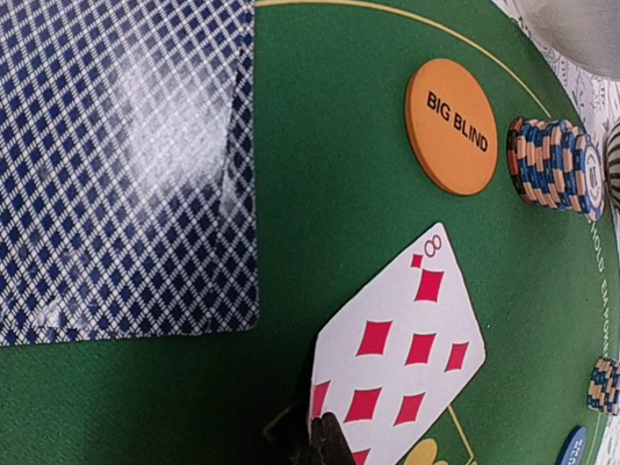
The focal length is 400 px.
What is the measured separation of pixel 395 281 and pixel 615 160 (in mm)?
231

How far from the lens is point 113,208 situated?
0.07 m

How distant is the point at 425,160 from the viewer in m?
0.12

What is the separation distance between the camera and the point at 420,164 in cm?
11.9

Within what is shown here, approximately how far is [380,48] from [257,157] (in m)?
0.06

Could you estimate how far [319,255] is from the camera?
99 mm

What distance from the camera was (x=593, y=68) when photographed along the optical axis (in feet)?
0.52

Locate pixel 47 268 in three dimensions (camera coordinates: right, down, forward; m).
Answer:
(-0.050, 0.007, 0.063)

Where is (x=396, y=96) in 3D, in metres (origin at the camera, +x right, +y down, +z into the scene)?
(0.027, -0.042, 0.116)

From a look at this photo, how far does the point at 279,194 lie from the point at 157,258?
3.3cm

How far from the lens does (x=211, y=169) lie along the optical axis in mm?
80

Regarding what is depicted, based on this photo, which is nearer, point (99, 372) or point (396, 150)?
point (99, 372)

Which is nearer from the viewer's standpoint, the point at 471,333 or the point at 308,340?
the point at 308,340

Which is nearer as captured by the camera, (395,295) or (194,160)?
(194,160)

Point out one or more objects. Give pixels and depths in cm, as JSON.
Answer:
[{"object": "orange BIG BLIND disc", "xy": [452, 124], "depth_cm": 12.4}, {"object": "white bowl", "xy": [583, 7], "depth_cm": 12.9}, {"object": "blue disc", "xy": [568, 460], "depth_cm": 19.5}]

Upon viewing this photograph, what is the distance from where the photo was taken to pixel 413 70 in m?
0.12

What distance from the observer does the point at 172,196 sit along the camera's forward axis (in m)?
0.08

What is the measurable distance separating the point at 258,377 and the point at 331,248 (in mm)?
37
